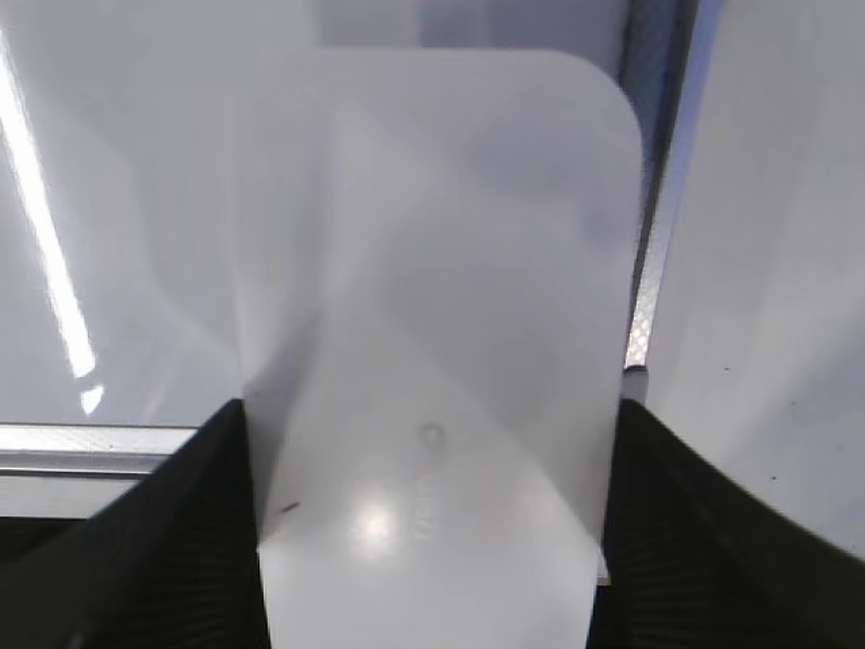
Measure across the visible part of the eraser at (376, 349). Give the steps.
Actual size ≈ 5.8 cm
Edges: (243, 349), (622, 349)
Apparent size = 622 - 243 = 379 px
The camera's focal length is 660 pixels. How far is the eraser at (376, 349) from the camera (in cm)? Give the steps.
Depth = focal length * actual size / apparent size = 660 * 5.8 / 379 = 10.1 cm
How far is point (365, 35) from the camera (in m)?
0.153
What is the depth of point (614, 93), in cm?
9.0
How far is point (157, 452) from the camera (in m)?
0.214
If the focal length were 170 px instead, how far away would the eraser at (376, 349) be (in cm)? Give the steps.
Depth = focal length * actual size / apparent size = 170 * 5.8 / 379 = 2.6 cm
